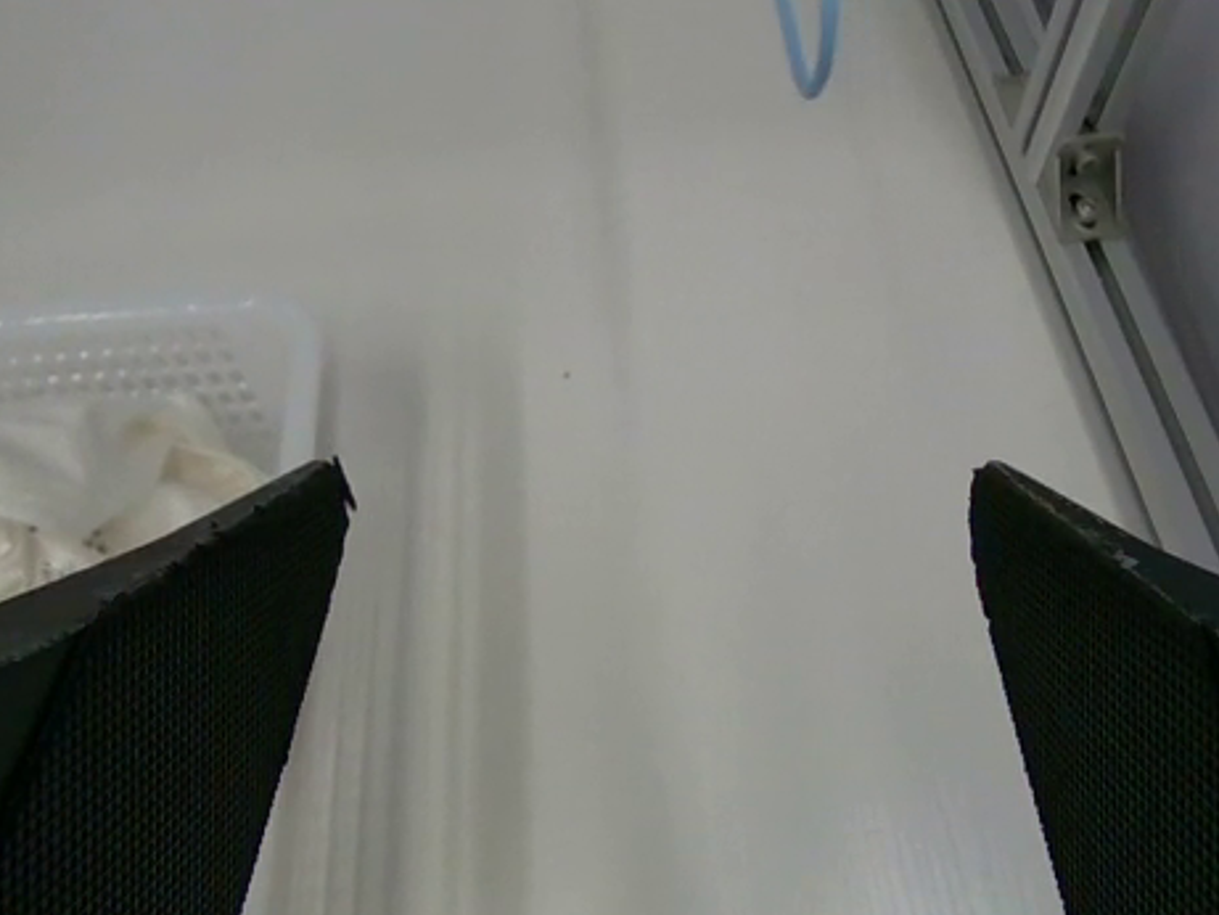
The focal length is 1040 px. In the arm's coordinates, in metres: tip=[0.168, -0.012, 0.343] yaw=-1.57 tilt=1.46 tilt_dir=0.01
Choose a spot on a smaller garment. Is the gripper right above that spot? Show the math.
Smaller garment: pixel (25, 495)
Where the gripper would land: (694, 829)
Error right in the image ≈ -0.233 m
Error up in the image ≈ 0.087 m
Image right, in the arm's axes = (cos(yaw), sin(yaw)) = (cos(-1.57), sin(-1.57)) = (0.001, -1.000)
Image up, in the arm's axes = (-sin(yaw), cos(yaw)) = (1.000, 0.001)
Move = error right * image right + error up * image up = -0.233 * (0.001, -1.000) + 0.087 * (1.000, 0.001) = (0.087, 0.233) m
Target = tip + move = (0.168, -0.012) + (0.087, 0.233) = (0.255, 0.221) m
Length of the move = sqrt(0.087^2 + 0.233^2) = 0.249 m
Lined up (within 0.02 m)? 0.249 >= 0.02, so no
